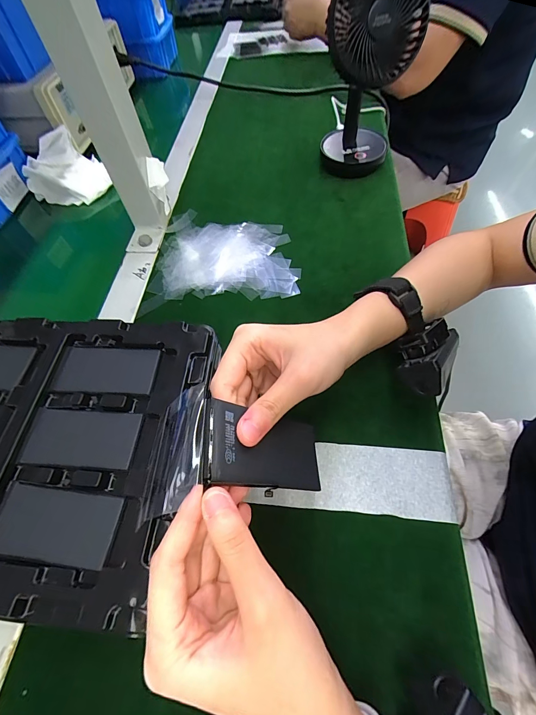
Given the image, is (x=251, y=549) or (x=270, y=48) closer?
(x=251, y=549)

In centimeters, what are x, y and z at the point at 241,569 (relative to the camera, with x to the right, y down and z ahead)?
(-1.2, 9.4, 14.2)

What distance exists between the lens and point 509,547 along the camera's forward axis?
0.372m

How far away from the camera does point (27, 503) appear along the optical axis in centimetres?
23.1

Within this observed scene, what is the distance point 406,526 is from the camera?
236 mm

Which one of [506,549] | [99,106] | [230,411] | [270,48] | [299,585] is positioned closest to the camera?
[230,411]

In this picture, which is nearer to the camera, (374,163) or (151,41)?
(374,163)

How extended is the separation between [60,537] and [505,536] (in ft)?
1.513

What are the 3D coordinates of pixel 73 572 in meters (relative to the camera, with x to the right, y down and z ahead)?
(-0.126, 0.139, 0.209)

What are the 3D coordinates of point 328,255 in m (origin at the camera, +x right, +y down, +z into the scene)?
(0.071, -0.121, 0.382)

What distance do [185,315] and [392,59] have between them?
0.395m

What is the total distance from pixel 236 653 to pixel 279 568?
9.5 cm

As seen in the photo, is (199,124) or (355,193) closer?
(355,193)

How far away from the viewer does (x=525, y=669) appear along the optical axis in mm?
332

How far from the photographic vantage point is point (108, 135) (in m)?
0.324

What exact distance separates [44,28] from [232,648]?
0.434 m

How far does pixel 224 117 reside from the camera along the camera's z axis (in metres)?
0.566

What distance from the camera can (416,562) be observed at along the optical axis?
22.5 centimetres

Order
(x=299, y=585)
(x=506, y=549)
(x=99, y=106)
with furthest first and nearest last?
(x=506, y=549) > (x=99, y=106) > (x=299, y=585)

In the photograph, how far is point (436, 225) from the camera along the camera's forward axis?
1134mm

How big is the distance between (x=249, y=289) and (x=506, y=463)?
15.11 inches

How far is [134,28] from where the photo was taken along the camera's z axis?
62.6 cm

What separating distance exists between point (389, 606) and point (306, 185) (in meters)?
0.479
